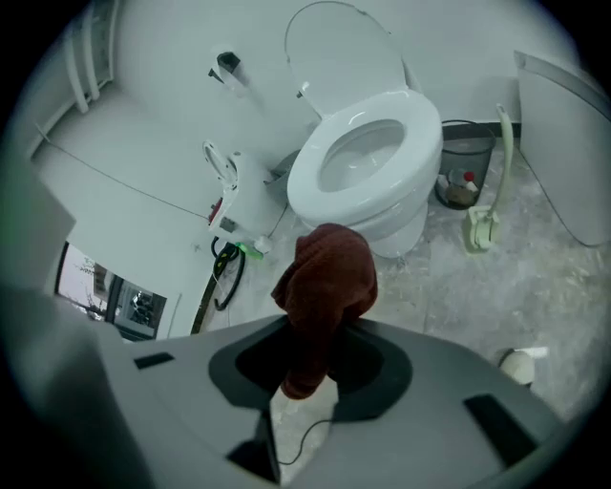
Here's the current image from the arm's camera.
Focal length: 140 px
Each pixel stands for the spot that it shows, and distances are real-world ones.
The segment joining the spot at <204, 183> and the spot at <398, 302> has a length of 75.7 inches.
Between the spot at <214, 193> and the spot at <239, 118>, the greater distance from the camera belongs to the spot at <214, 193>.
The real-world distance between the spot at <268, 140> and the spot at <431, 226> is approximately 48.8 inches.
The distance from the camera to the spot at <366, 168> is 19.0 inches.
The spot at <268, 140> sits 39.1 inches from the camera.
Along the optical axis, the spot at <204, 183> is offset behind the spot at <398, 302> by 34.5 inches.
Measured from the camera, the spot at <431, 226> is 18.5 inches away.
